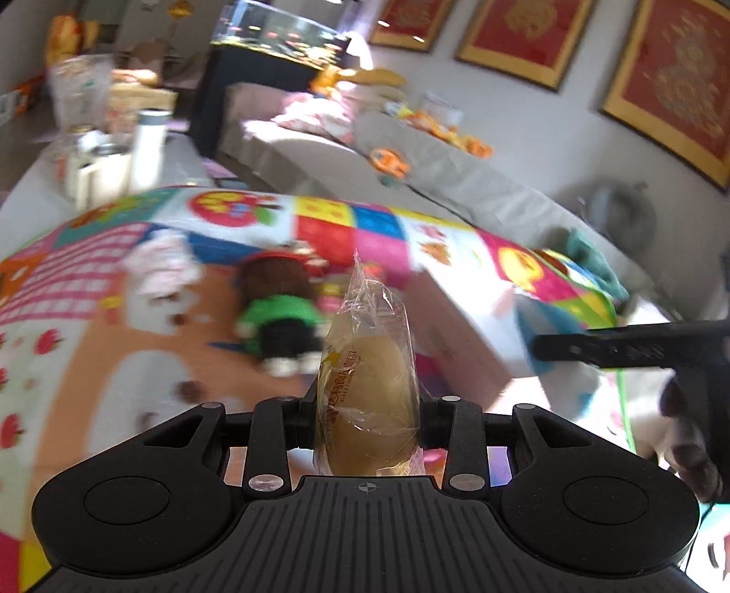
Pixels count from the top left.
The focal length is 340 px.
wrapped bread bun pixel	367,388
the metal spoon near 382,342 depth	no metal spoon visible
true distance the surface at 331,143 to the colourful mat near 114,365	1.71 m
